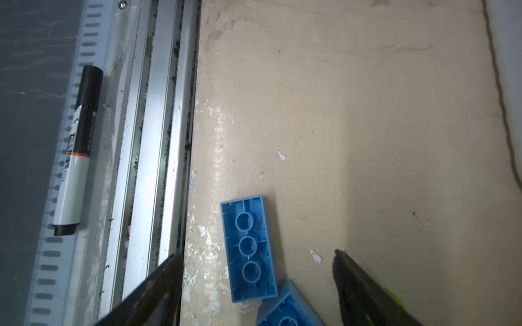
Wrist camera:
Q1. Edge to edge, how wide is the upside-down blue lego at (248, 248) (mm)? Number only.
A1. 32

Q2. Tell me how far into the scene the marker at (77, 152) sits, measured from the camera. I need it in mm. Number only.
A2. 162

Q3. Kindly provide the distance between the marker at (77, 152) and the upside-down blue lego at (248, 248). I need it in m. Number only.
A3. 0.168

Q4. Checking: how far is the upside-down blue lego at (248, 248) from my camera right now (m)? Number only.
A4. 0.134

